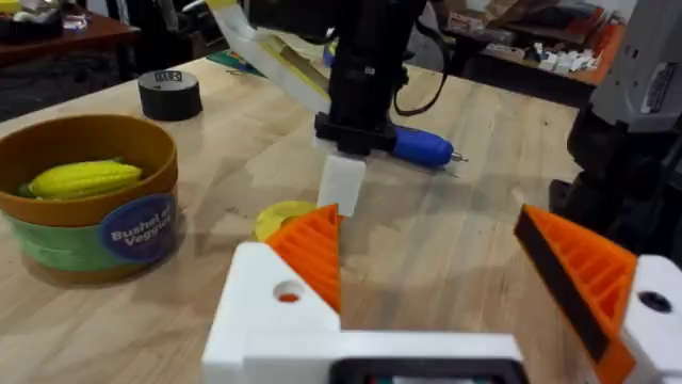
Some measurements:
Which object has the greater depth, the point at (509, 331) or the point at (224, 154)? The point at (224, 154).
The point at (401, 170) and the point at (29, 40): which of them is farther from the lens? The point at (29, 40).
Checking: how far is the point at (59, 121) from my camera right now (centimeters)? ~35.1 centimeters.
How far is the point at (113, 20) from where the picture was taken (centimeters)? ~129.5 centimeters.
What distance separates the point at (224, 154) from the point at (401, 170) (centimeters)? ~24.6 centimeters.
What's the depth of the point at (94, 283) in this frame (centimeters)? ~32.9 centimeters.
